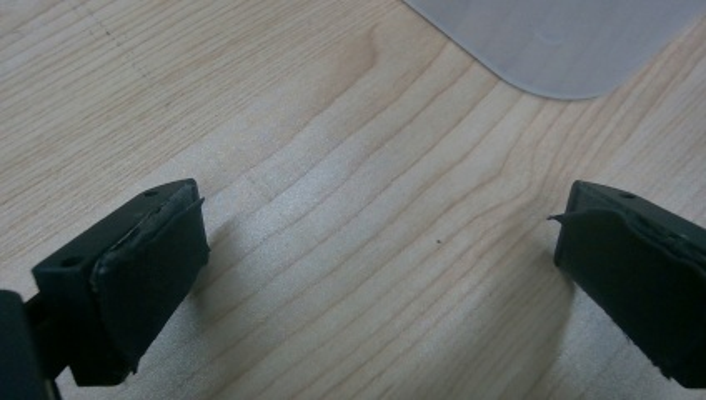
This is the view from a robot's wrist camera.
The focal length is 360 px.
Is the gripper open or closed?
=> Open
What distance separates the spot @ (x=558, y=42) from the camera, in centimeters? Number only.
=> 12.4
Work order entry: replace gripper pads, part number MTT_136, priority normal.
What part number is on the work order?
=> The part number is MTT_136.
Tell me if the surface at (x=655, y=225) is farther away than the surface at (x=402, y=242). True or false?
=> false
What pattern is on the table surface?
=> Wood grain lines
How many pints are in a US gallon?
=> There are 8 US pints in a US gallon.
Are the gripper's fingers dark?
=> Yes, the gripper's fingers are dark.
